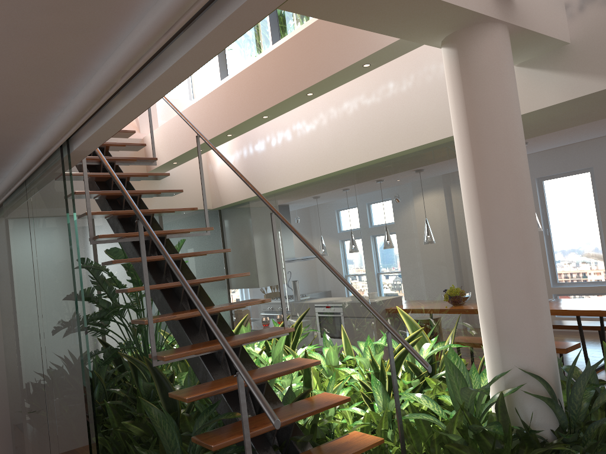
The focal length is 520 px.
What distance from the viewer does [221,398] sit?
2.54 m

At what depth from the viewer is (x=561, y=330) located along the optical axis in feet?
25.8

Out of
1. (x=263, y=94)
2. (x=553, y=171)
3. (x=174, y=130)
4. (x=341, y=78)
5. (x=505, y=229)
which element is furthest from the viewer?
(x=553, y=171)

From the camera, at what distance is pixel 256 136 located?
5.45m

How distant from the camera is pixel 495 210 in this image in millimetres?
2473

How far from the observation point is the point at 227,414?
2360mm

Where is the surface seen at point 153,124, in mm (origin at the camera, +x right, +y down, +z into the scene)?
(-1709, -1175, 6004)

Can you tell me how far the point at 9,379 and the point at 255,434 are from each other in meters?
3.41

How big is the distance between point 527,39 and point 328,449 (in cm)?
232

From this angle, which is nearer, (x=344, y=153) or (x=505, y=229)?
(x=505, y=229)

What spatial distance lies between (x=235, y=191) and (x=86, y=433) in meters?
3.51

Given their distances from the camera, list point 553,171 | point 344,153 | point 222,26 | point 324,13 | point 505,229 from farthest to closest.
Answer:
point 553,171, point 344,153, point 505,229, point 324,13, point 222,26

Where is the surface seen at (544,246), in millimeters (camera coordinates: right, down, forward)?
(3675, 292, 7978)

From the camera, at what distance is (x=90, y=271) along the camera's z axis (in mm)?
4564

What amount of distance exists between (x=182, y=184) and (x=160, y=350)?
8.04 feet

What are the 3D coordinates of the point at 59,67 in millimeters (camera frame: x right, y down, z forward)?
(-869, -569, 1872)

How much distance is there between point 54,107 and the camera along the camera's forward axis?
2.29 m

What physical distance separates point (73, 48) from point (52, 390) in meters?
2.30

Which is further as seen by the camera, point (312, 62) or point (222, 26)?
point (312, 62)

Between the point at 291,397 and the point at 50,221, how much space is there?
65.9 inches

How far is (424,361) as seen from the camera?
2.23 metres

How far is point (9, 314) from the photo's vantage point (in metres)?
4.46

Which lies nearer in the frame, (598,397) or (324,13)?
(324,13)
